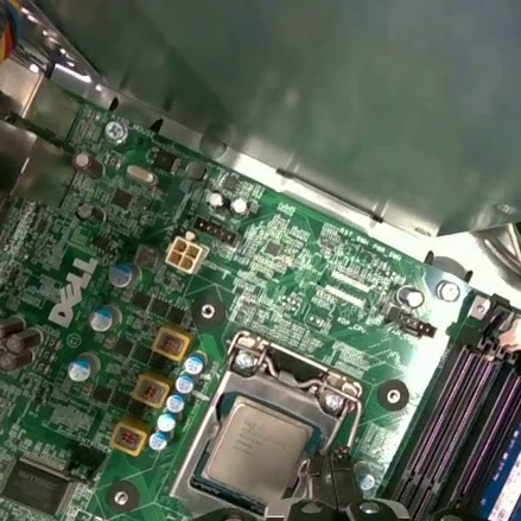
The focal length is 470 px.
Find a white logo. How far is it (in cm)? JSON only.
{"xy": [70, 293], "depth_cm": 16.7}
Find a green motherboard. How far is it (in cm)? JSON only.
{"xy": [81, 255], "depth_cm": 16.7}
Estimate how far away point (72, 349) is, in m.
0.168
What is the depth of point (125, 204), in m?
0.167
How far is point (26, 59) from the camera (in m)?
0.156
